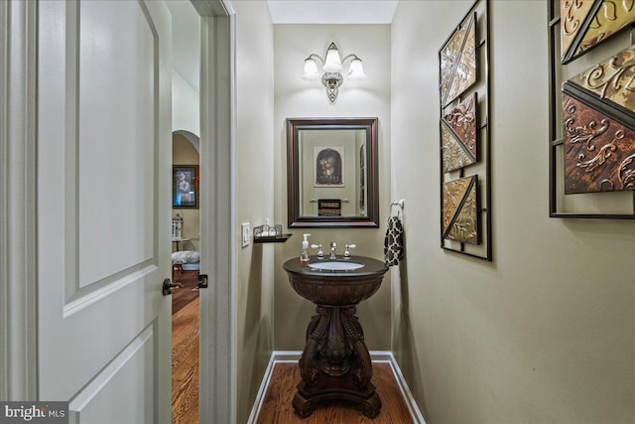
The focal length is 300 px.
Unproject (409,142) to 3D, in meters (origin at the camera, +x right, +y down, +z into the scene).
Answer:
(0.59, -0.45, 1.92)

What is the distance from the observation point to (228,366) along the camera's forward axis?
1.32 m

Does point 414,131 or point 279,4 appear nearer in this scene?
point 414,131

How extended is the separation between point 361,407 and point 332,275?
848 millimetres

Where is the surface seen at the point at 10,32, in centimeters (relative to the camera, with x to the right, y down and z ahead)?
(-44, -26, 43)

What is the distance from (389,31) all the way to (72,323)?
2735 millimetres

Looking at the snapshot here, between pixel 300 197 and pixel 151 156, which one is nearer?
pixel 151 156

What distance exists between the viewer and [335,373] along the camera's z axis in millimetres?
1849

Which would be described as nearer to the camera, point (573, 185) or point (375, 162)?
point (573, 185)

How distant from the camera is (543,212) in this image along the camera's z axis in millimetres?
778

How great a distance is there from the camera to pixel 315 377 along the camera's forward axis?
72.6 inches

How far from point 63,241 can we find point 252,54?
1549mm

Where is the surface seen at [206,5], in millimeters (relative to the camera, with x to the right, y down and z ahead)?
(-455, -848, 1226)

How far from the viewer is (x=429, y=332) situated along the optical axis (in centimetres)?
158

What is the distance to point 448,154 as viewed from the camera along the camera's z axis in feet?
4.30

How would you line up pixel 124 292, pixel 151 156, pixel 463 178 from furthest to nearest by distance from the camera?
pixel 463 178, pixel 151 156, pixel 124 292

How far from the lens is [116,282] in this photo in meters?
0.75

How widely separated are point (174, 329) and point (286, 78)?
2520 mm

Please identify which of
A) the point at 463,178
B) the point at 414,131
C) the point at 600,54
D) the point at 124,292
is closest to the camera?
the point at 600,54

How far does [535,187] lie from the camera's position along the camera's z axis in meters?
0.81

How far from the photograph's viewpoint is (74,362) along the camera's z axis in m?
0.59

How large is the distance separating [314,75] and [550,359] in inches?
88.1

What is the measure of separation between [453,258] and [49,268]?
51.9 inches
